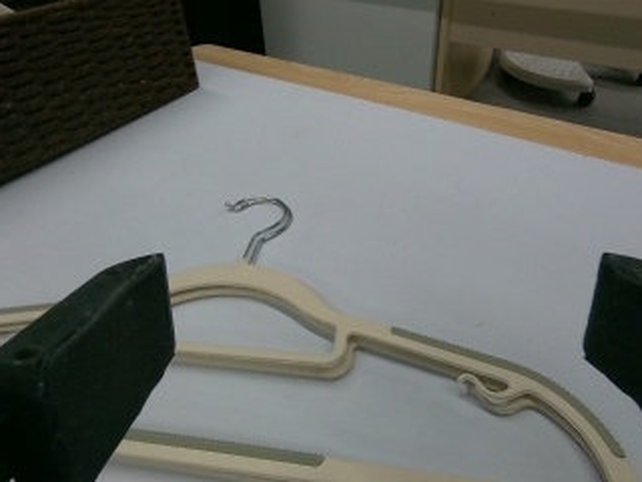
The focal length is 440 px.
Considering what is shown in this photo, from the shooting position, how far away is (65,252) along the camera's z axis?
1.079ft

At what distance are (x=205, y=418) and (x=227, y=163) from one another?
24.3 centimetres

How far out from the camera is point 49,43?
387 millimetres

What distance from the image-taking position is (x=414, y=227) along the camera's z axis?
319 mm

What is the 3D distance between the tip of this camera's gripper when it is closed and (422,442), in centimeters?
13.4

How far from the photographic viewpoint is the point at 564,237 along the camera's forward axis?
0.298m

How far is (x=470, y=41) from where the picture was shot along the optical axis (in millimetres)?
1385

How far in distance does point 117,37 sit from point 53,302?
278mm

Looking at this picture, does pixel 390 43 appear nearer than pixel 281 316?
No

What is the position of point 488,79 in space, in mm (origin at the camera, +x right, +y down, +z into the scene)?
(739, -711, 1883)

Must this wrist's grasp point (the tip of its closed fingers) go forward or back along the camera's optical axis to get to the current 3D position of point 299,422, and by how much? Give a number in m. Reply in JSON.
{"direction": "forward", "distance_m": 0.106}

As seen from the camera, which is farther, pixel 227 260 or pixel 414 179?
pixel 414 179

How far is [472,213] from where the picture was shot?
325 mm

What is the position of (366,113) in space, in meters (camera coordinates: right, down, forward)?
(0.048, -0.134, 0.457)

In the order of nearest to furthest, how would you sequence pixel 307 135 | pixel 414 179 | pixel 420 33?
pixel 414 179, pixel 307 135, pixel 420 33

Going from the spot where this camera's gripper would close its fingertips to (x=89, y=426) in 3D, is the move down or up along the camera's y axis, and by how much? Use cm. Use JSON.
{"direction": "down", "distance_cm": 2.1}

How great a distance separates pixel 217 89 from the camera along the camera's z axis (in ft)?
1.731

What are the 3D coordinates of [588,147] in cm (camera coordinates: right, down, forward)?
(26.2, -9.1, 41.3)

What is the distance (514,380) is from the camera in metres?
0.219

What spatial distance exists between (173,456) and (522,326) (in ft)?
0.649

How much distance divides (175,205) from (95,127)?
6.23 inches

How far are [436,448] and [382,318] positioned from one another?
8.0cm

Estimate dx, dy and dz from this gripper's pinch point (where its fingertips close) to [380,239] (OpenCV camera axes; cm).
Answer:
(2.9, -0.7, 20.0)

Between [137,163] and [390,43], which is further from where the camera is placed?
[390,43]

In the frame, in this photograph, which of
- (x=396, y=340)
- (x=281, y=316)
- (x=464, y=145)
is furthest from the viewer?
(x=464, y=145)

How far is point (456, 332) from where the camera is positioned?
0.249 metres

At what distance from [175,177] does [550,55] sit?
129.0cm
